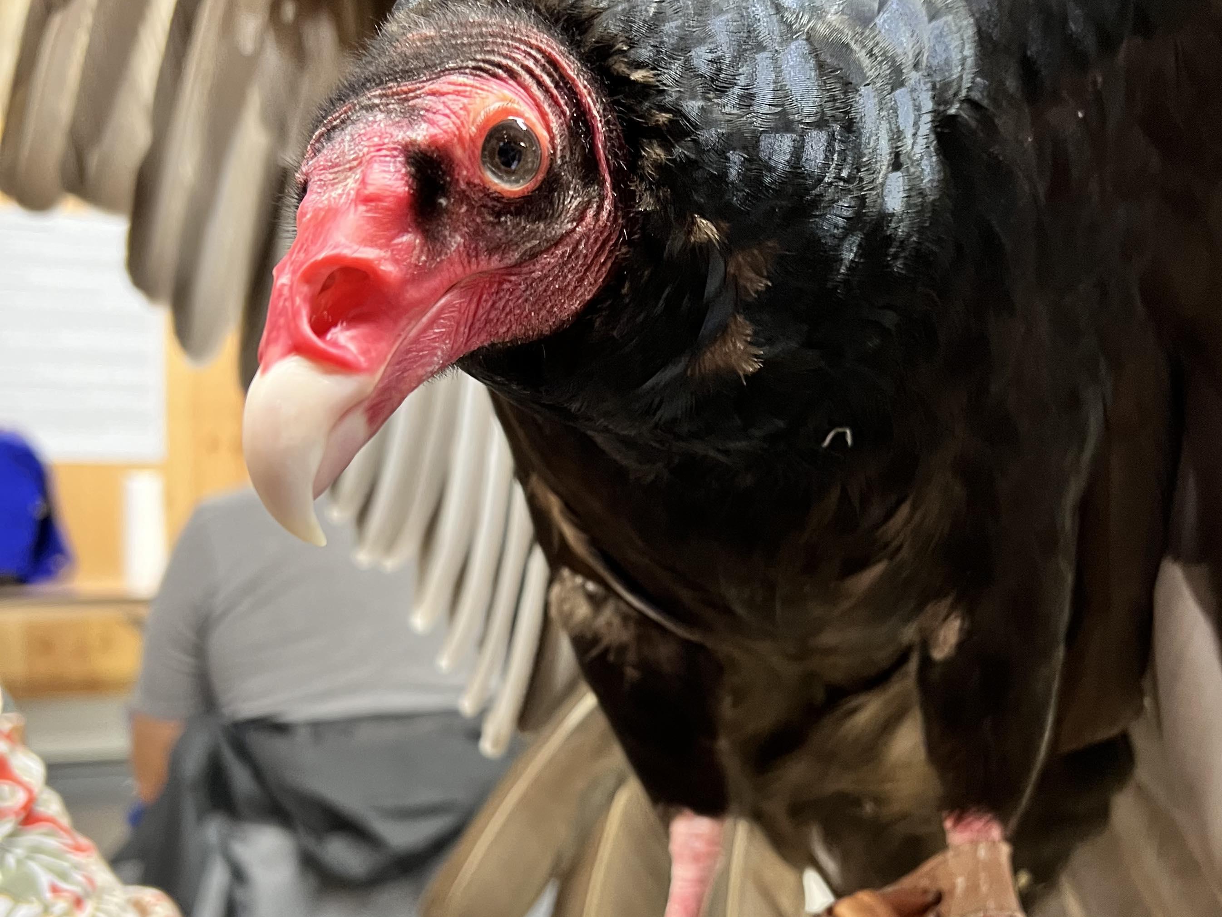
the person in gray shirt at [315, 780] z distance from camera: 220.2 centimetres
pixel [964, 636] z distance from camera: 131.4 centimetres
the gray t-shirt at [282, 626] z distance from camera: 222.4 centimetres
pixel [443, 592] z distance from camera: 192.6 centimetres
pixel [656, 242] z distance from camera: 105.3 centimetres
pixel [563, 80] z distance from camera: 102.6 centimetres
